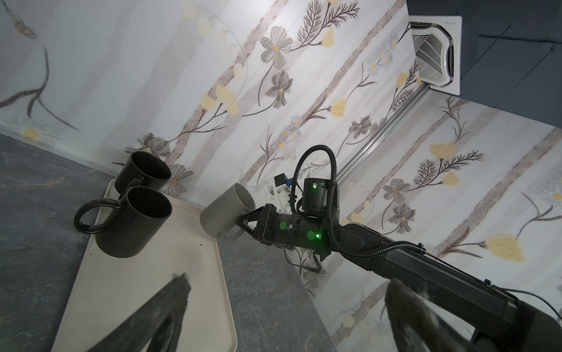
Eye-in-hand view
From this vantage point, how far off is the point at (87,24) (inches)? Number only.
15.2
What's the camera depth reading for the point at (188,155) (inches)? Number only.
23.8
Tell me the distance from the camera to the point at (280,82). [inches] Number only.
24.2
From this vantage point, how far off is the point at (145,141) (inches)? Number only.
21.0
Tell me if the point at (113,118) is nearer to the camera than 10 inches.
no
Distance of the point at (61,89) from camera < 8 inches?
no
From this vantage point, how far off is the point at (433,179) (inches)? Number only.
28.8
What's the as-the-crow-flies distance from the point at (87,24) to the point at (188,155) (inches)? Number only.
12.5
